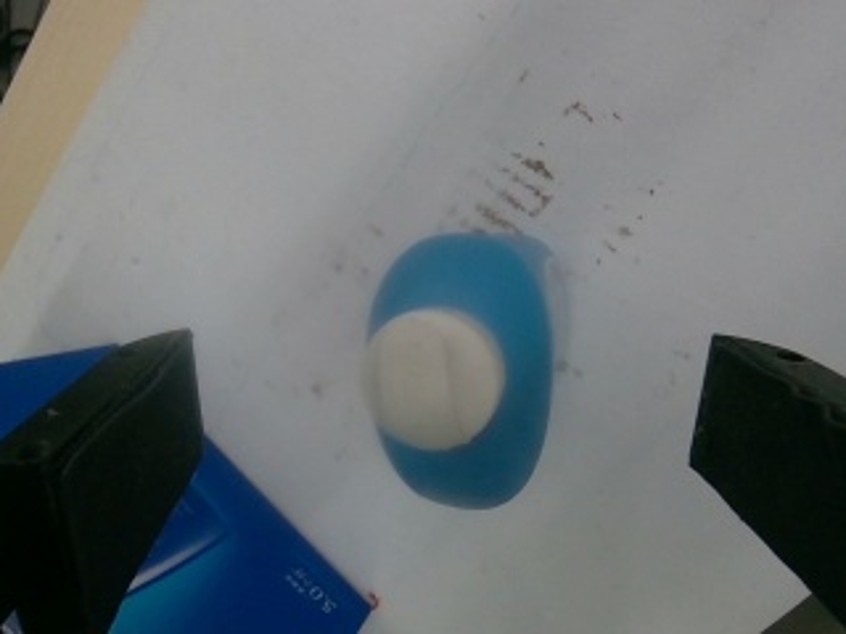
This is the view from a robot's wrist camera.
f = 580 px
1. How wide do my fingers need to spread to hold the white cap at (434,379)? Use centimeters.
approx. 3.1 cm
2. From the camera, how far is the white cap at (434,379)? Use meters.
approx. 0.123 m
